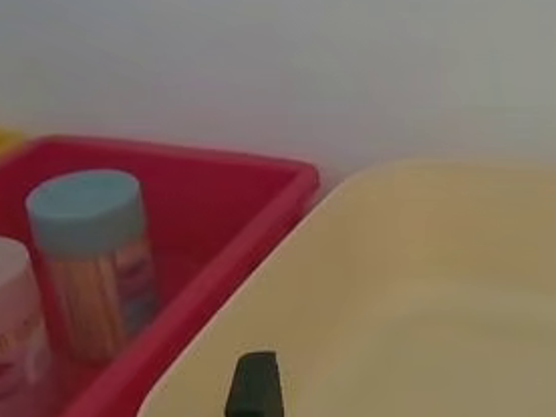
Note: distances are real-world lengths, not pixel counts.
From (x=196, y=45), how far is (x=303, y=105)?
0.224ft

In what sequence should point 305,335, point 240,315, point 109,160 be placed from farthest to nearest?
point 109,160, point 305,335, point 240,315

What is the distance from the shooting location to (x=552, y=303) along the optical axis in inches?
14.93

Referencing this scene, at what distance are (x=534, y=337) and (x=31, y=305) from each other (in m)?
0.222

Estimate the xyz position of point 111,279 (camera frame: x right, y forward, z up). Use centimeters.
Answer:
(-7.3, 37.4, -3.2)

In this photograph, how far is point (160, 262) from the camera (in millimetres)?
452

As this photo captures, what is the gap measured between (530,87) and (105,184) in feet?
0.672

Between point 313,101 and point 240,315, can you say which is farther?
point 313,101

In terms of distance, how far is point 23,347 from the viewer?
0.328 meters

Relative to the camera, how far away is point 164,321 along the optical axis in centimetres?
30.3

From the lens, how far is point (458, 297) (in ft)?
1.314

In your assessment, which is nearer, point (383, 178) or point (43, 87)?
point (383, 178)

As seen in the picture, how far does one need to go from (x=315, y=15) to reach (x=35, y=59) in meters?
0.184

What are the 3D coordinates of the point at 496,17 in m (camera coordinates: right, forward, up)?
(0.103, 0.361, 0.091)

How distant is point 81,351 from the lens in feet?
1.290

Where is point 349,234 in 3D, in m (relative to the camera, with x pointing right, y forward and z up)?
(0.035, 0.379, -0.013)

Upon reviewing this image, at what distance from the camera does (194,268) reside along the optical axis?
1.454 ft

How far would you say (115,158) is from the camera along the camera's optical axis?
0.470 metres

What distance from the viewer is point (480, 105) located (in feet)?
1.262

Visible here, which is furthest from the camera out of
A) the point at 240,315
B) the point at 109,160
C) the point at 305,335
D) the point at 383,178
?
the point at 109,160

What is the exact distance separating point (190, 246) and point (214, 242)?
1.6 centimetres

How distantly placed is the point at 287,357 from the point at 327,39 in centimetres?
16.9

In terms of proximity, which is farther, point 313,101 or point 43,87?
point 43,87
